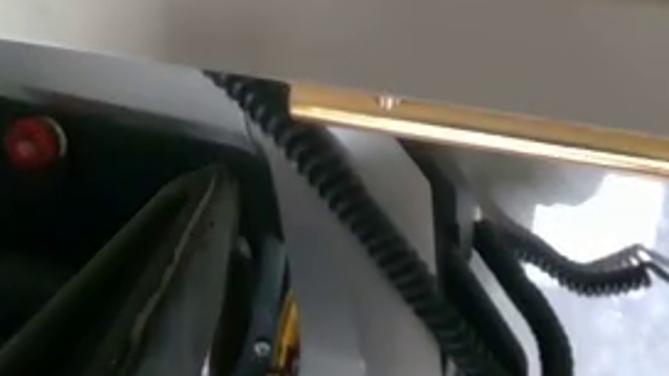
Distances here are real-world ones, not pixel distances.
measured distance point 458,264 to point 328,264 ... 8.1 cm
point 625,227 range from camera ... 68.7 cm
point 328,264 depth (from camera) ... 47.7 cm
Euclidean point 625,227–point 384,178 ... 33.4 cm
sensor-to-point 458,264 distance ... 49.3 cm
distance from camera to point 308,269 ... 48.1 cm
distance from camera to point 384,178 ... 44.9 cm
